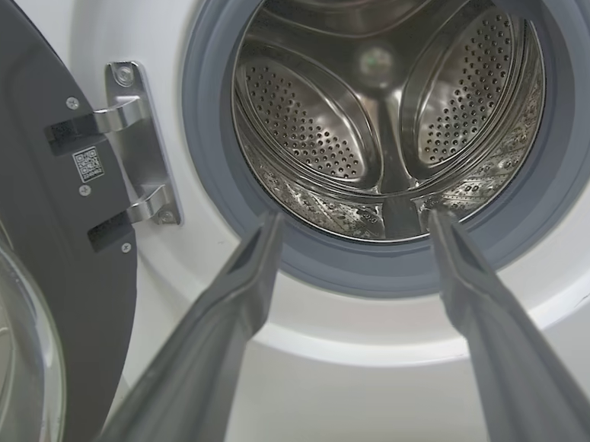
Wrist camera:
> How far from the camera would you say the surface at (x=99, y=170) is?
28.8cm
> Give me the depth of the surface at (x=502, y=37).
56.4cm
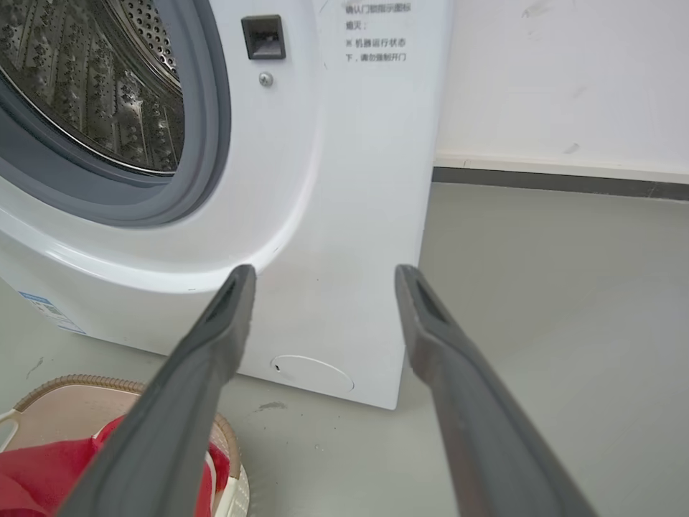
> How far from the camera would you say the surface at (x=383, y=203) is?
23.5cm
> Give me the depth of the surface at (x=278, y=309).
36.2cm
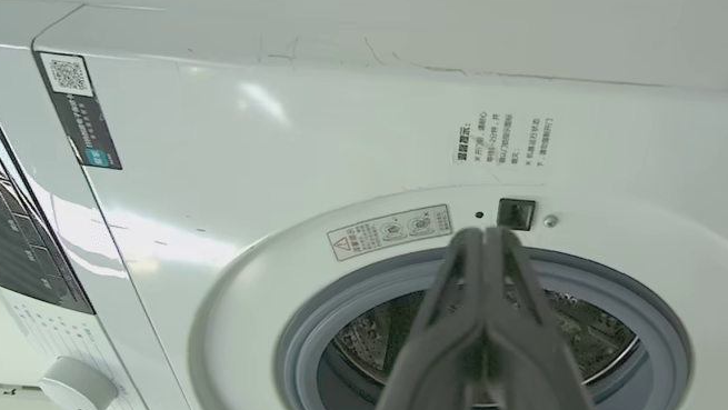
> How far from the camera would you say the surface at (x=340, y=241) is?
36.0cm
> Give me the depth of the surface at (x=620, y=160).
26.6cm
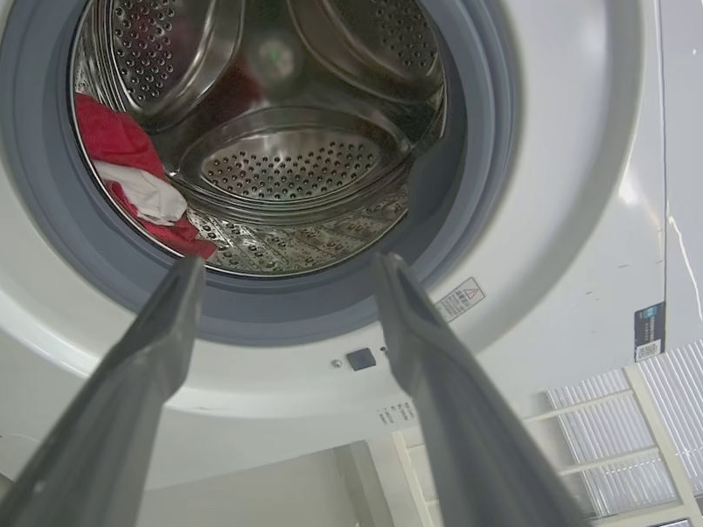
> How far from the camera would you say the surface at (x=254, y=178) is?
69.7cm
> Give me the depth of the surface at (x=75, y=307).
34.5cm
